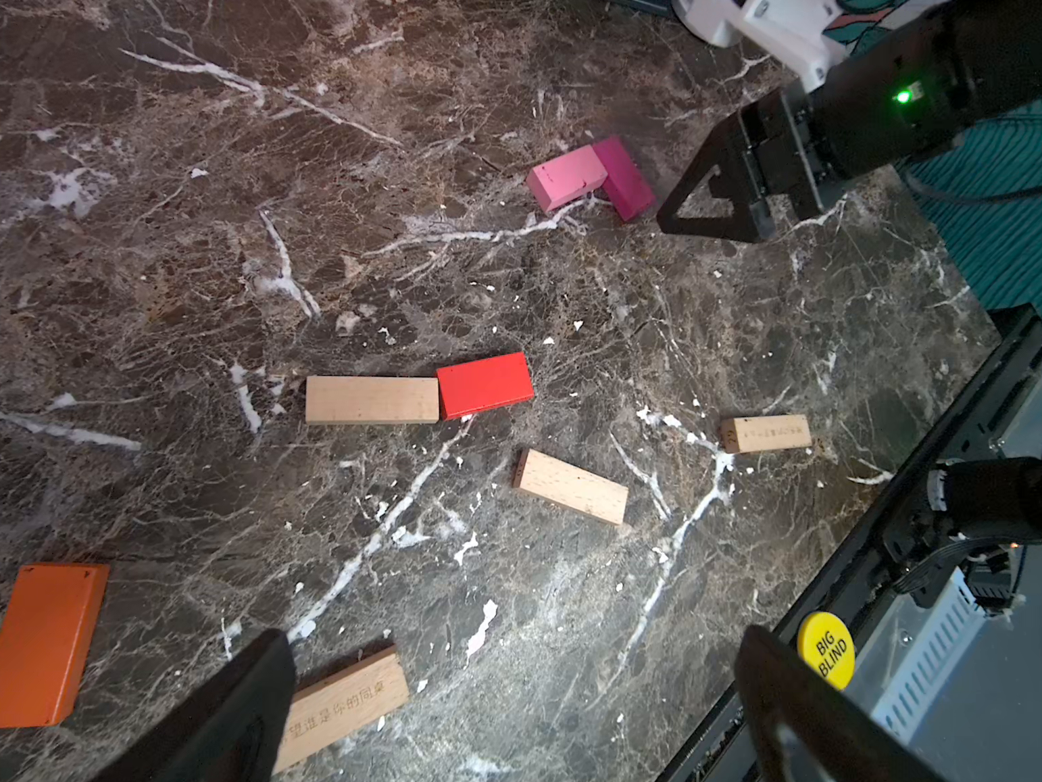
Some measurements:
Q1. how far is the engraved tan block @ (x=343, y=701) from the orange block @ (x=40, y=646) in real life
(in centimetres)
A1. 13.2 cm.

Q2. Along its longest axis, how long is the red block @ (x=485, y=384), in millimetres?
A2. 61 mm.

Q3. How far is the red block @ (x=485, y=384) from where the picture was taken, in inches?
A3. 11.4 in.

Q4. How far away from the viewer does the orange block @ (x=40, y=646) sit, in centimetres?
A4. 19.9 cm.

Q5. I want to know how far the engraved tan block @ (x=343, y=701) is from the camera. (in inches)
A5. 9.0 in.

